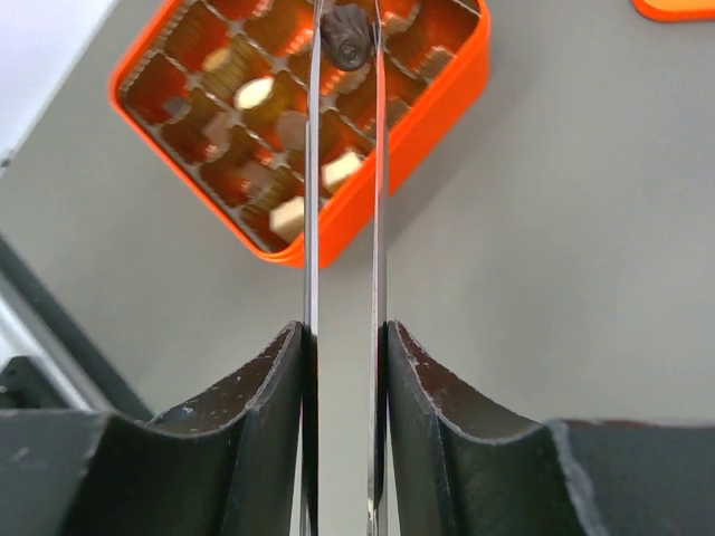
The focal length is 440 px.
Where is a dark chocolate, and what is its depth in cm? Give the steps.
Position in the image: (346, 28)
Opposite edges: (322, 37), (372, 37)
Span in pixels = 372 - 322 = 50 px
Actual span ~ 1.8 cm
Distance = focal length * actual span / span in pixels = 440 * 1.8 / 50 = 15.8 cm
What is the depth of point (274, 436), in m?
0.082
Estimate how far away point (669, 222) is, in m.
0.238
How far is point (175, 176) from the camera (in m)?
0.335
